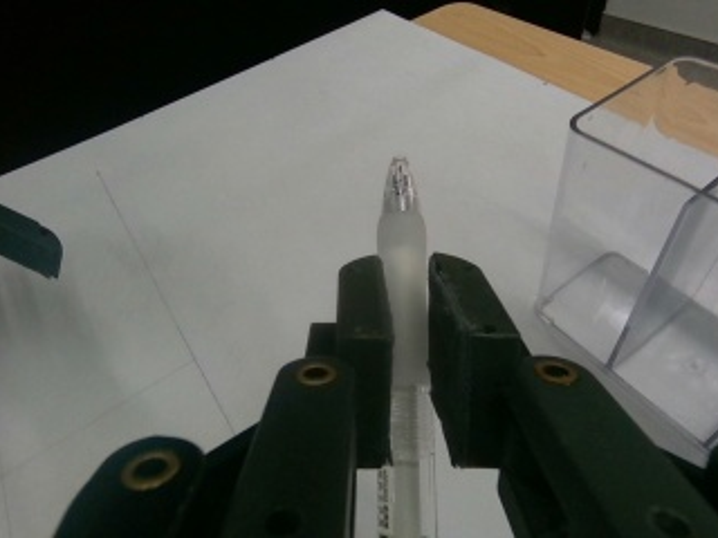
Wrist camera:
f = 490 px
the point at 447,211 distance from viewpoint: 0.278 metres
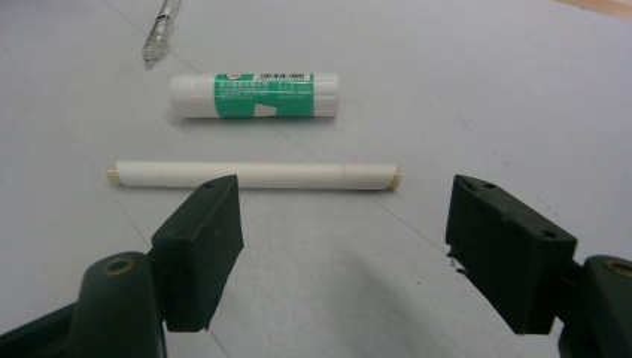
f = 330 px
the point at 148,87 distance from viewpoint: 0.226 metres
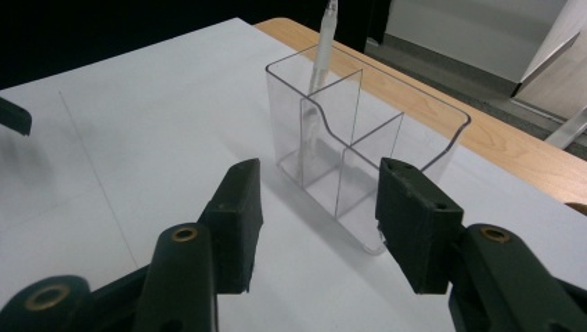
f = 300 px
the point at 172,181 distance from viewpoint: 0.278 metres
